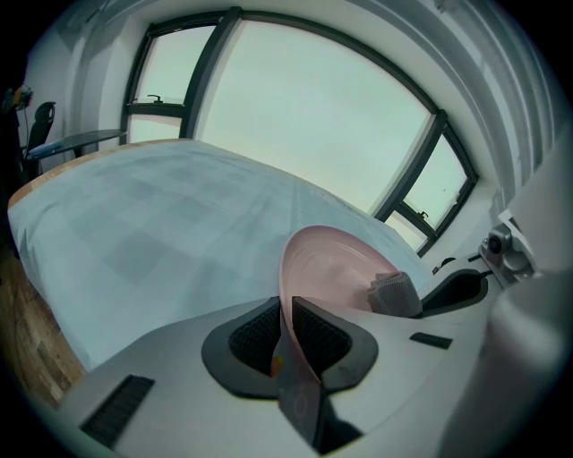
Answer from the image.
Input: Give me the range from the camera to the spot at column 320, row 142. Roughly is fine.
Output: Somewhere near 81 cm.
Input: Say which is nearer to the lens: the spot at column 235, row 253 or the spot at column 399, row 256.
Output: Looks like the spot at column 235, row 253.
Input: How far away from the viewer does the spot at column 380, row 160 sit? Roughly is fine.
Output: Roughly 82 cm from the viewpoint.
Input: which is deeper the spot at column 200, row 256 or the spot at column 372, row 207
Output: It would be the spot at column 372, row 207.
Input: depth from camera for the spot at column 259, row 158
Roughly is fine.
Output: It's 89 cm away.
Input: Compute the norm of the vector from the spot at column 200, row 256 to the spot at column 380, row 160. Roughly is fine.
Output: Just about 118 cm.
